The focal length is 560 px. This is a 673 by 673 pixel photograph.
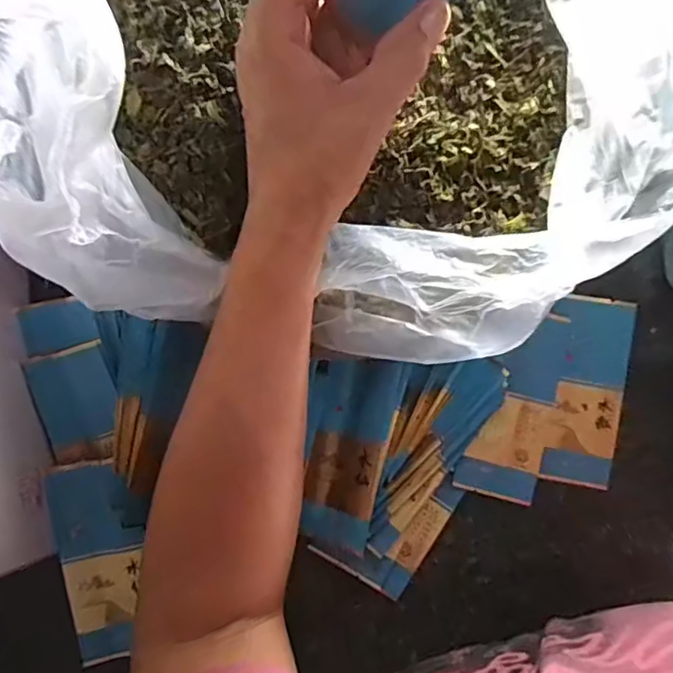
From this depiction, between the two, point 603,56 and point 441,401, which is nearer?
point 603,56

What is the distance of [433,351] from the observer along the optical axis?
293 millimetres

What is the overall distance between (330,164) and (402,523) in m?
0.241

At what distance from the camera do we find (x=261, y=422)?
11.16 inches

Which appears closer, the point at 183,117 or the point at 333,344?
the point at 183,117

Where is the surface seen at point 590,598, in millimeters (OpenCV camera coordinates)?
(170, 175, 376)

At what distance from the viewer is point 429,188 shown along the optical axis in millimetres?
307

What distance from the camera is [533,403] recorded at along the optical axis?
15.29 inches

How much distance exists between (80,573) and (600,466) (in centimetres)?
35.3

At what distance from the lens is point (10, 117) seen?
10.32 inches

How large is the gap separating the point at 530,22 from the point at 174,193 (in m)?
0.220

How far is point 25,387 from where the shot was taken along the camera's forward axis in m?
0.359

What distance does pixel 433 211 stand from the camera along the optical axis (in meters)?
0.314

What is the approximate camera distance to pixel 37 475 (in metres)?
0.352

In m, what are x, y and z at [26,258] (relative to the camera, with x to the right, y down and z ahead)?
(-0.128, -0.032, 0.233)

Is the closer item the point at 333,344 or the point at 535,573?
the point at 333,344

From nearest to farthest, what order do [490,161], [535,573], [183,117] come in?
[183,117], [490,161], [535,573]

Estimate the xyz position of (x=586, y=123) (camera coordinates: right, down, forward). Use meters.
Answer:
(0.130, -0.111, 0.293)

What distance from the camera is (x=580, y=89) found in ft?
0.974

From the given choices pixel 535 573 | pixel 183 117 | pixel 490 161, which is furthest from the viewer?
pixel 535 573

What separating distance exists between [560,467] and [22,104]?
38.2 cm

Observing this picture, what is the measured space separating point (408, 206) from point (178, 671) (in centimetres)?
26.2

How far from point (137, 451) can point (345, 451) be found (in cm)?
13.0
